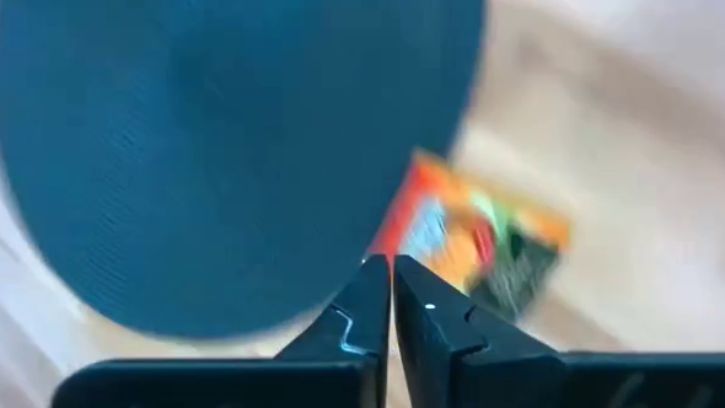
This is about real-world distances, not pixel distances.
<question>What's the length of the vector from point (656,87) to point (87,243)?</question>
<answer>About 0.360 m apart.</answer>
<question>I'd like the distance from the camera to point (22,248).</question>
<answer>About 0.326 m.</answer>
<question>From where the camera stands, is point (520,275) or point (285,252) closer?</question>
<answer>It looks like point (520,275) is nearer.</answer>
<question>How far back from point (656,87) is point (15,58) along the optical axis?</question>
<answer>Roughly 0.155 m farther from the camera.</answer>
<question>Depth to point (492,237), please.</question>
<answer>0.192 m, roughly.</answer>
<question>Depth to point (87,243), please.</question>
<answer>Approximately 0.294 m.</answer>
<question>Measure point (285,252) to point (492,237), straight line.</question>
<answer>Roughly 0.114 m.</answer>
